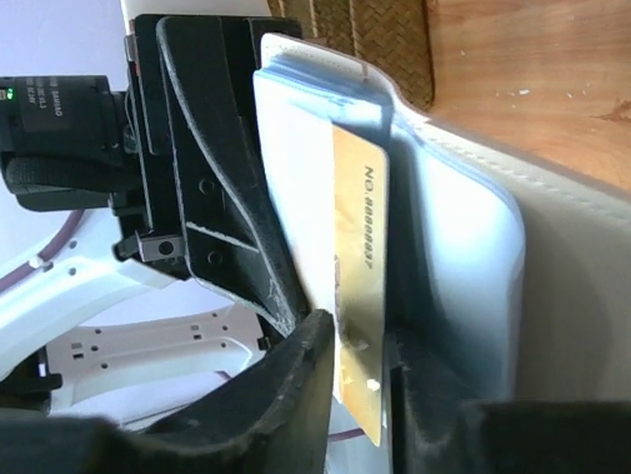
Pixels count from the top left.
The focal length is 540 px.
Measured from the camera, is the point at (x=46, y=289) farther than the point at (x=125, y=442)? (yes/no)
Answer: Yes
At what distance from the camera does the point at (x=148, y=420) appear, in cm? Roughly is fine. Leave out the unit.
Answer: 92
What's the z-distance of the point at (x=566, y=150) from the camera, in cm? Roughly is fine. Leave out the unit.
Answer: 29
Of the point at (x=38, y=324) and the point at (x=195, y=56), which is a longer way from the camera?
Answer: point at (x=38, y=324)
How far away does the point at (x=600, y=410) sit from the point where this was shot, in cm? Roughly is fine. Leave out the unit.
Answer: 3
